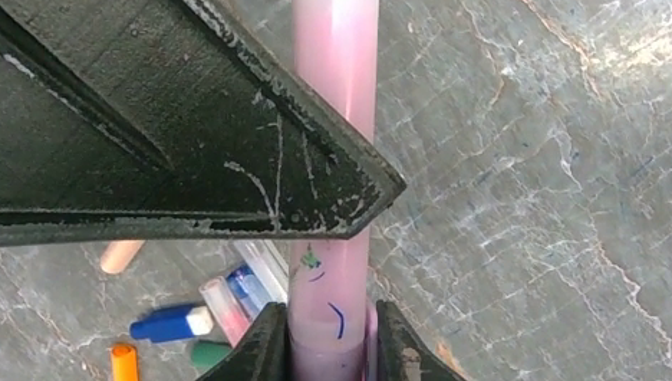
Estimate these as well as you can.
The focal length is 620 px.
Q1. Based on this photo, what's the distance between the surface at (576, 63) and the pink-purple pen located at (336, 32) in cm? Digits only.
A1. 15.2

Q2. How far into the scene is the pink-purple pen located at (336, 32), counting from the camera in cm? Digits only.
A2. 10.4

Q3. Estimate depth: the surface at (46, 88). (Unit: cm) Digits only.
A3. 9.1

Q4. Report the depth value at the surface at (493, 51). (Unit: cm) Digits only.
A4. 23.1

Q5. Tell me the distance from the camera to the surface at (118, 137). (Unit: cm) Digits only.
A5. 9.5

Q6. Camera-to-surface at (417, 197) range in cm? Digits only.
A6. 25.6

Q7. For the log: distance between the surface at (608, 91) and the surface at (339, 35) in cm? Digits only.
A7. 15.9

